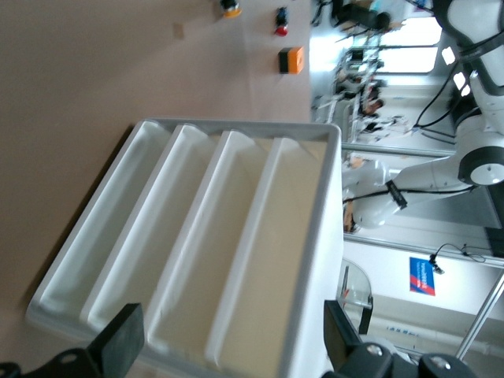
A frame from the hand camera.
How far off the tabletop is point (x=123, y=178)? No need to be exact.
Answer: Approximately 22 mm.
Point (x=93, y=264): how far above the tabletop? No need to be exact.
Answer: Approximately 28 mm.
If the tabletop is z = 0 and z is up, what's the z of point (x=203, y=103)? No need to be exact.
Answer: Approximately 0 mm.
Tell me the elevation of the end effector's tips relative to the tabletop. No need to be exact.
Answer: Approximately 260 mm.
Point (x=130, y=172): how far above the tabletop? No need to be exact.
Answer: Approximately 24 mm.
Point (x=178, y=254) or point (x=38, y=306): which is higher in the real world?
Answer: Point (x=178, y=254).
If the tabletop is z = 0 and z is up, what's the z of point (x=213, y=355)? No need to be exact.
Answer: Approximately 215 mm.
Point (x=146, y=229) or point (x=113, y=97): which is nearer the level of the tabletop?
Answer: Point (x=113, y=97).
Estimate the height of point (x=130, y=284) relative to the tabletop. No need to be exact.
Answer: Approximately 91 mm.
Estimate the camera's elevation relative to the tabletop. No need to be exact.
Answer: Approximately 320 mm.
